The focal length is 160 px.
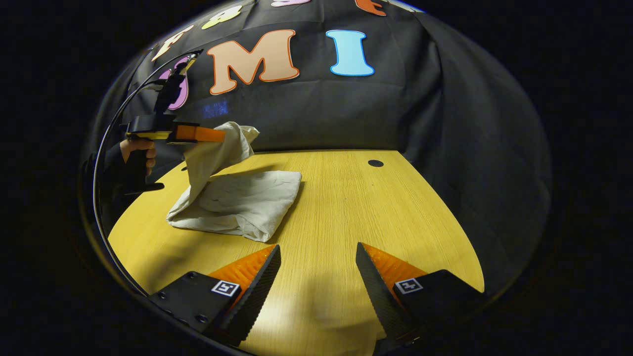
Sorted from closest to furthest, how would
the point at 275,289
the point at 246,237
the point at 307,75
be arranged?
the point at 275,289
the point at 246,237
the point at 307,75

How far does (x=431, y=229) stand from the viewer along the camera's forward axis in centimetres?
24.6

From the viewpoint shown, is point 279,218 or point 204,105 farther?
point 204,105

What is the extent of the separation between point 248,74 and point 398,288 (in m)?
0.73

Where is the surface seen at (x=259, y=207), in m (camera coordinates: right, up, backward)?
(-0.112, -0.056, -0.290)

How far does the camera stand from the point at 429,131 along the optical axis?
523mm

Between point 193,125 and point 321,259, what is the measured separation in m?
0.35

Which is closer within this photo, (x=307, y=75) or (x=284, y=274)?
(x=284, y=274)

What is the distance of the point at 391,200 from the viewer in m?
0.34

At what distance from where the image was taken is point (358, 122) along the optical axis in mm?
555

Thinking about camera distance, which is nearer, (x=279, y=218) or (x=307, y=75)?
(x=279, y=218)

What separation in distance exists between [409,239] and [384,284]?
21.5 cm

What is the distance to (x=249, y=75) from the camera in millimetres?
438

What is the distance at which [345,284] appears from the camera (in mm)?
182

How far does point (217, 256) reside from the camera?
22.1 cm

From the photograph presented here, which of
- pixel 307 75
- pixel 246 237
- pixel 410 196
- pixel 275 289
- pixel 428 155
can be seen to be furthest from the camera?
pixel 428 155

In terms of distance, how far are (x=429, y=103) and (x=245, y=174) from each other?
31.42 inches

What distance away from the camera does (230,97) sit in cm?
49.3

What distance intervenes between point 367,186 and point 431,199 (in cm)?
18.0

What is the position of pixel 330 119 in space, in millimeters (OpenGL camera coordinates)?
(51, 269, -557)

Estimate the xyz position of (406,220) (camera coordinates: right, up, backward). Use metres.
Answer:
(0.184, -0.090, -0.280)

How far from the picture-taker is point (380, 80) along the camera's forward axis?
17.21 inches

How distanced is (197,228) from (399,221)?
1.443 feet
